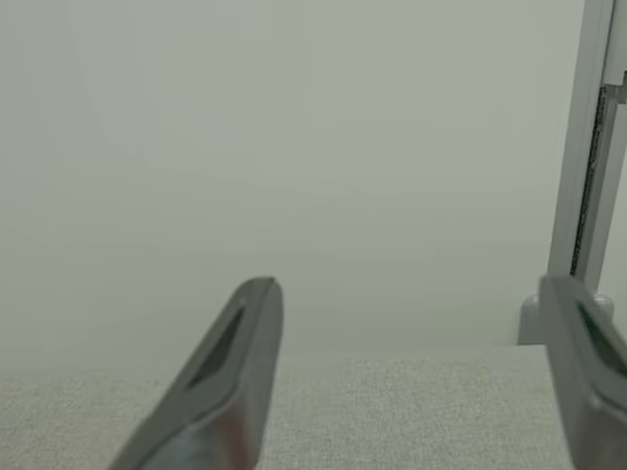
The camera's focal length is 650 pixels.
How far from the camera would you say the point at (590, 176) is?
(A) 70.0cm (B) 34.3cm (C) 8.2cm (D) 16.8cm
A
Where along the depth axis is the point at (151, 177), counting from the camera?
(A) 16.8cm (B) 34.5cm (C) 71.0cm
C
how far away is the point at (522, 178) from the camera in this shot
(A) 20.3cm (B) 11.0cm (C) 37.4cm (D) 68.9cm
D
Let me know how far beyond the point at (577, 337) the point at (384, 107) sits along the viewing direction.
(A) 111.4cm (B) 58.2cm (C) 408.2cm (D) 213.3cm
B
